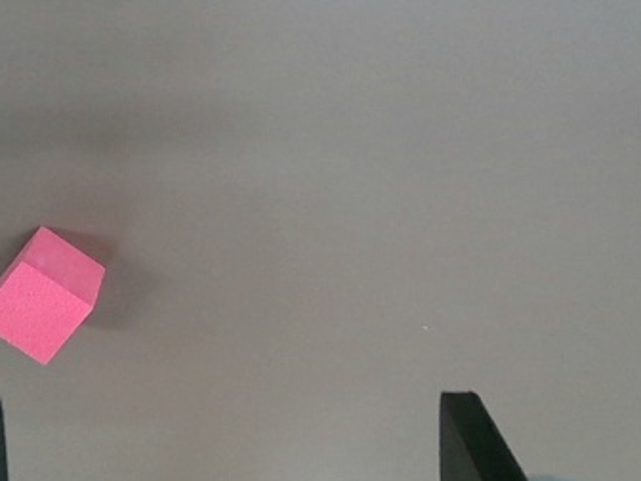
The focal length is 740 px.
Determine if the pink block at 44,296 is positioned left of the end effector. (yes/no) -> yes
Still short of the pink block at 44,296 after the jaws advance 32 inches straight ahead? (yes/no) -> no
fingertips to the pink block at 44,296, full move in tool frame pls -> 5.7 inches to the left, 3.6 inches down, 13.5 inches forward
